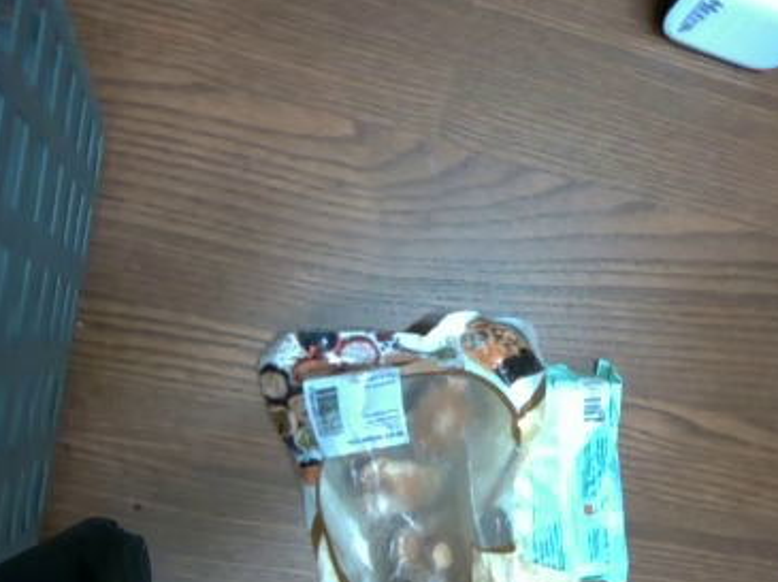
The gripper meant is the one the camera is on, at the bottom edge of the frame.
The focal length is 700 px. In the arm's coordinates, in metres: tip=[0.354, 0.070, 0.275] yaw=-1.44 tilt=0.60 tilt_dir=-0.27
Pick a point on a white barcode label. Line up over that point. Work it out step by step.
White barcode label: at (352, 401)
Going straight down, the gripper lands at: (330, 431)
Gap right in the picture ≈ 0.010 m
Gap up in the picture ≈ 0.015 m
Picture right, in the arm's axes = (cos(yaw), sin(yaw)) = (cos(-1.44), sin(-1.44)) = (0.130, -0.991)
Picture up, in the arm's axes = (-sin(yaw), cos(yaw)) = (0.991, 0.130)
Move = gap right × picture right + gap up × picture up = 0.010 × (0.130, -0.991) + 0.015 × (0.991, 0.130) = (0.016, -0.008) m
Goal = tip + move = (0.354, 0.070) + (0.016, -0.008) = (0.370, 0.062) m
Length of the move = √(0.016² + (-0.008)²) = 0.018 m
Lined up before the move (within 0.02 m)? 0.018 < 0.02, so yes
